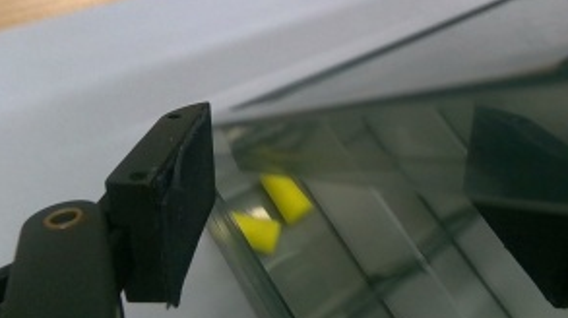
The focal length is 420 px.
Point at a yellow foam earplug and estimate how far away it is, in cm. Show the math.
Location: (291, 200)
Endpoints: (274, 174), (301, 217)
Size in the image = √((301 − 274)² + (217 − 174)²) = 51 px
Actual size ≈ 2.1 cm
Depth = focal length × actual size / size in the image = 420 × 2.1 / 51 = 17.3 cm
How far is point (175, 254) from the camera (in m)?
0.08
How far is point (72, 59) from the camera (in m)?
0.19
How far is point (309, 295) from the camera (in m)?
0.17
